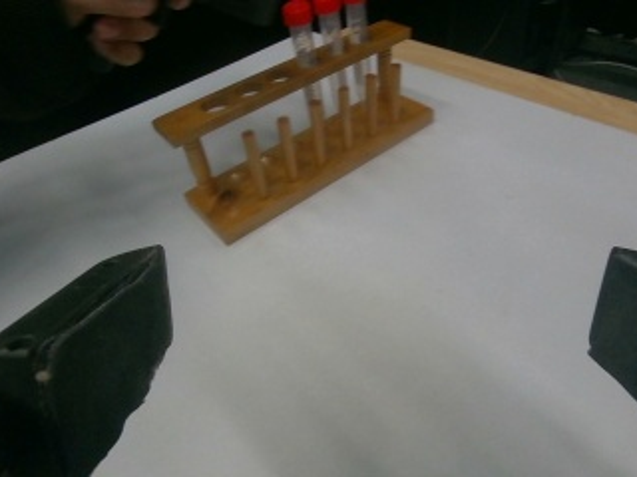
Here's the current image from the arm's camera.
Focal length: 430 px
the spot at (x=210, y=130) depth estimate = 0.310 metres
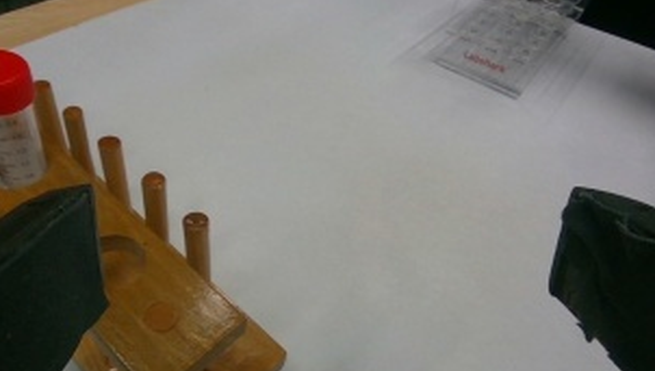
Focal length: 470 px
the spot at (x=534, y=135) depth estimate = 0.384 metres
